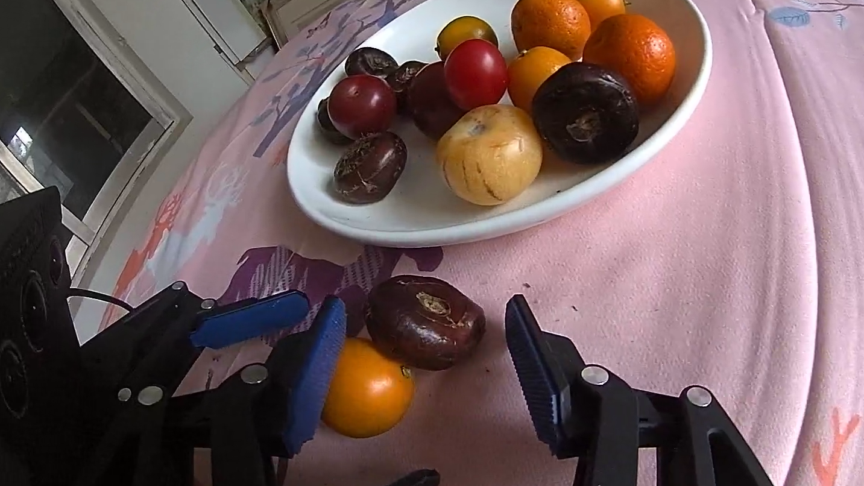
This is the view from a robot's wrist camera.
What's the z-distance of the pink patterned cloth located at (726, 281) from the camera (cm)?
The depth is 9.3 cm.
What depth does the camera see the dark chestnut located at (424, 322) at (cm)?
It's about 11.5 cm away.
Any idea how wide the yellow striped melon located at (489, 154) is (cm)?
Around 3.9 cm across.
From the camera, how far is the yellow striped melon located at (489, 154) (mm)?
130 mm.
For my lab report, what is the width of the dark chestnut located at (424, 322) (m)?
That'd be about 0.041 m.
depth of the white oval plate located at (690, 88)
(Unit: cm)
10.4 cm, roughly.
